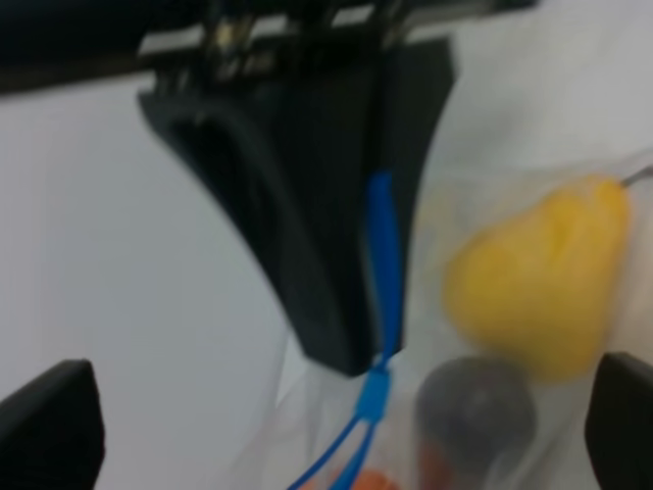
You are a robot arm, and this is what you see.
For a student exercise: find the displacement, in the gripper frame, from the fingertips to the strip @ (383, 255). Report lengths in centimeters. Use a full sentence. The three-part move needed to put the fingertips on the strip @ (383, 255) is 0.5 centimeters right, 3.4 centimeters up and 0.6 centimeters back.
